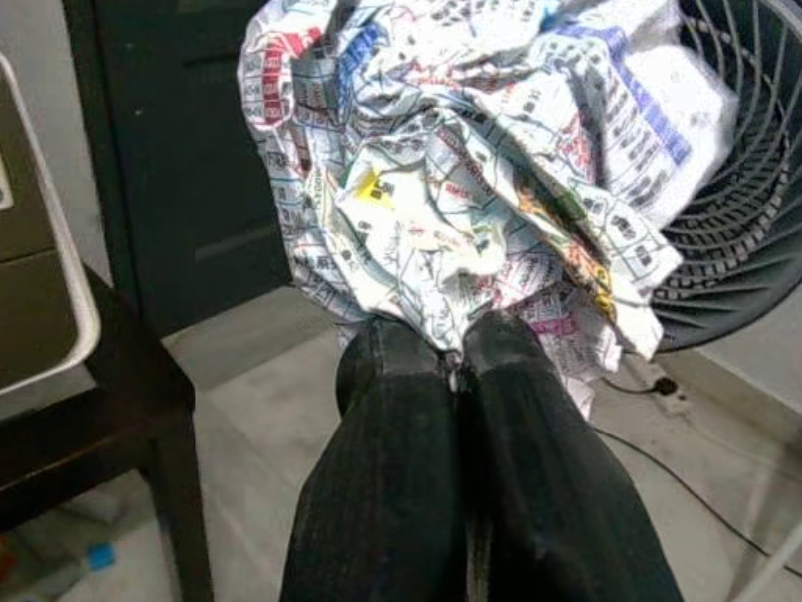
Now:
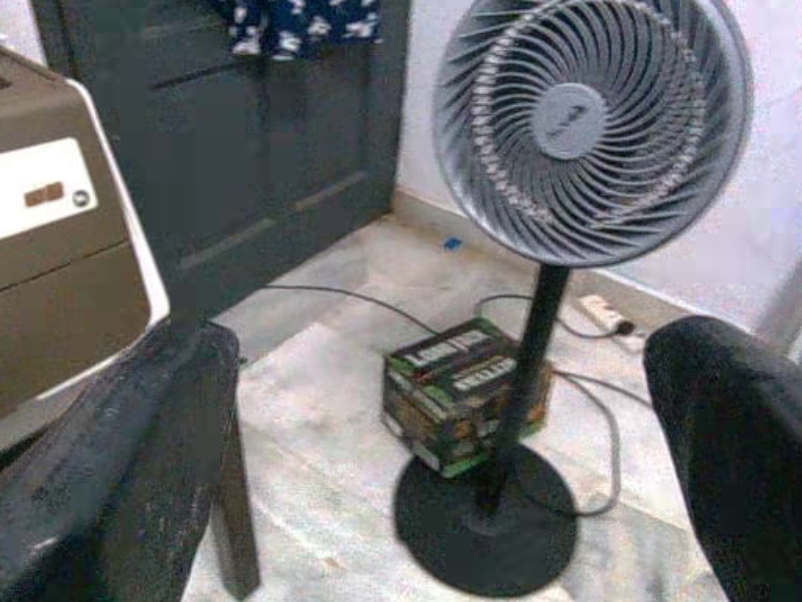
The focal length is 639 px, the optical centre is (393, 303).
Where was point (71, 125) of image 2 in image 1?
out of view
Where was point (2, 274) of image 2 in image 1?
out of view
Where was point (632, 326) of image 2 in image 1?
[673, 385]
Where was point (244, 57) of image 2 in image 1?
hidden
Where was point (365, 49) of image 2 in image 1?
hidden
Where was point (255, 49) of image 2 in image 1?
hidden
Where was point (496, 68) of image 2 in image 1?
hidden
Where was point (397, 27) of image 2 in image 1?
hidden
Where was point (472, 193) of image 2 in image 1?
hidden
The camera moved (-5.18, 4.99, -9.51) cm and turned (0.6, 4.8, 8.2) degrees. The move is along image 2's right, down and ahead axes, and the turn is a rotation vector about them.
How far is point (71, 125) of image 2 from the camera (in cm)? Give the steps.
Same point in image 1: out of view, so can't triangulate
Estimated depth ≈ 43.4 cm
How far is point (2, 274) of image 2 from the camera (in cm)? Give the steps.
Same point in image 1: out of view, so can't triangulate
Estimated depth ≈ 41.5 cm
